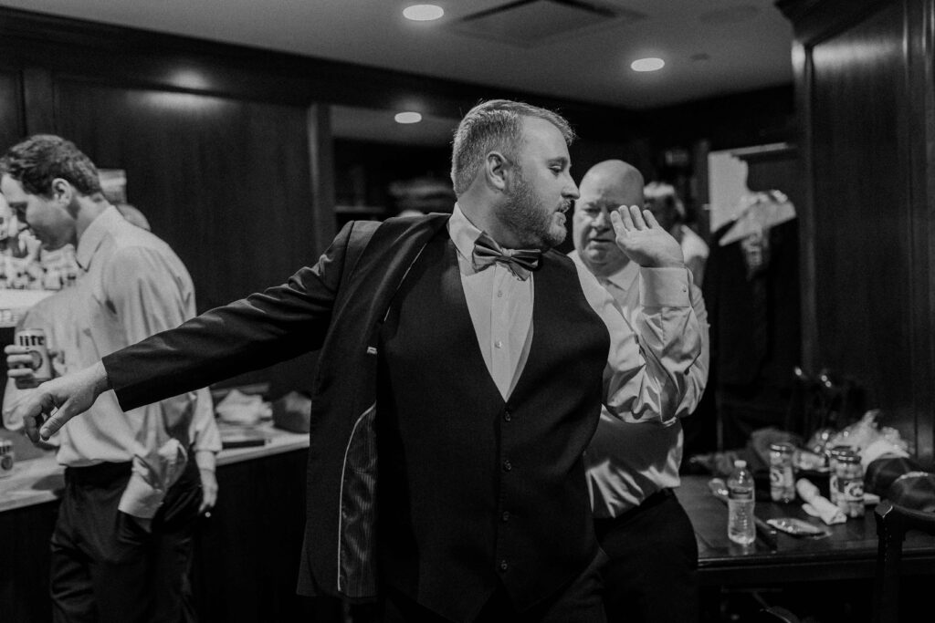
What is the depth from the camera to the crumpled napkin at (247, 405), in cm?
364.6
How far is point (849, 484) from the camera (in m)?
2.396
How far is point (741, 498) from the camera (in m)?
2.246
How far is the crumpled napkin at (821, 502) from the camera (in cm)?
242.8
